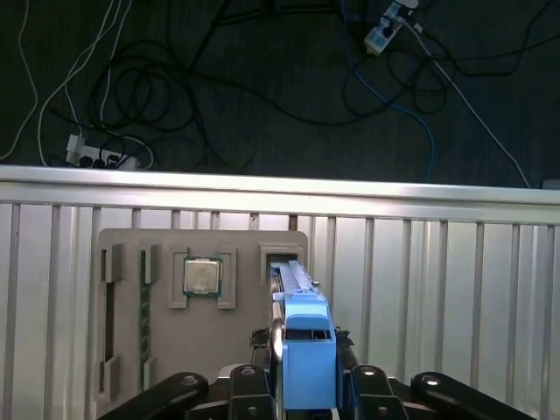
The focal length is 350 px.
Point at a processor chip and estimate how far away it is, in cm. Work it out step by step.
Location: (203, 271)
Edge pixels: (201, 294), (203, 258)
Span in the image = √((203 − 201)² + (294 − 258)²) = 36 px
Physical span ≈ 3.4 cm
Distance = focal length × physical span / span in the image = 350 × 3.4 / 36 = 33.1 cm
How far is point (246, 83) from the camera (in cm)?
116.6
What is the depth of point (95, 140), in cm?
116.5
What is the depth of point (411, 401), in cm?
10.5
